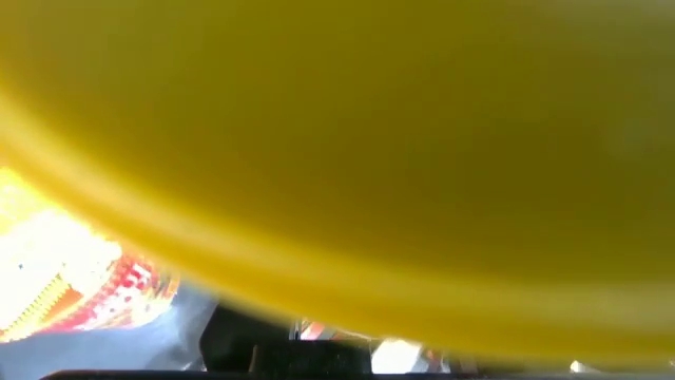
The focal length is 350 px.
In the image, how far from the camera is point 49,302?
0.14 m

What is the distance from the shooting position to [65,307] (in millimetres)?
141

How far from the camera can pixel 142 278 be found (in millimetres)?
178

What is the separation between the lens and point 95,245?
152mm

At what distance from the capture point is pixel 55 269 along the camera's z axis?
0.482 feet
